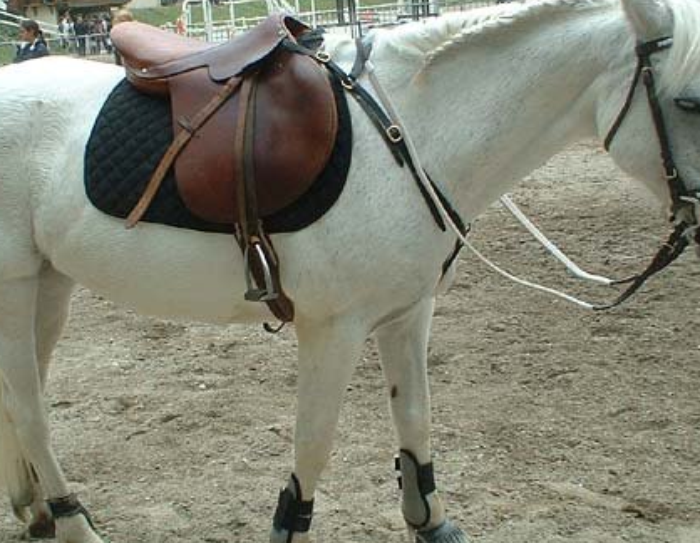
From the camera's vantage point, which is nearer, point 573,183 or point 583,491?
point 583,491

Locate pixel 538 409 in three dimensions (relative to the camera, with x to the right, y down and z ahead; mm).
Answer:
(900, 660, 4600)

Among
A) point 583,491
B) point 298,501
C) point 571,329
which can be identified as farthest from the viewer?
point 571,329

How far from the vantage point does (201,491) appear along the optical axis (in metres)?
4.06

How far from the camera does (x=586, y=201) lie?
322 inches

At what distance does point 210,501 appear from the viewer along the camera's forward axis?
3.97 meters

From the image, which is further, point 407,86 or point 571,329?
point 571,329

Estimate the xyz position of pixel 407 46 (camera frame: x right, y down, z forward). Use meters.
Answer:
(0.18, -0.70, 3.00)

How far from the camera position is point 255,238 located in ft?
9.49

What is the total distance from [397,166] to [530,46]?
538 millimetres

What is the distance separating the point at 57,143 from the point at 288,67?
0.88 meters

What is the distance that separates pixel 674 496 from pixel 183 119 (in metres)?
2.36

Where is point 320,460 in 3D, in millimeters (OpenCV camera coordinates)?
(-96, 616, 3143)

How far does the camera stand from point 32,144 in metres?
3.29

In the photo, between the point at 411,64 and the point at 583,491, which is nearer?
the point at 411,64

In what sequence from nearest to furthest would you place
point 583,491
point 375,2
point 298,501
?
1. point 298,501
2. point 583,491
3. point 375,2

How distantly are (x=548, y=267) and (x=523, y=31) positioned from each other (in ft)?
12.5

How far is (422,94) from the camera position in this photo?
2.97 m

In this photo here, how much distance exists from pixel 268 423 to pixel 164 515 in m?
0.88

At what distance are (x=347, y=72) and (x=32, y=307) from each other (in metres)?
1.43

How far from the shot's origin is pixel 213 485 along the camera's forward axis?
4.11 meters

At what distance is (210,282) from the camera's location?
3099 millimetres

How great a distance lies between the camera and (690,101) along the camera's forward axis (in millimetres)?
2605
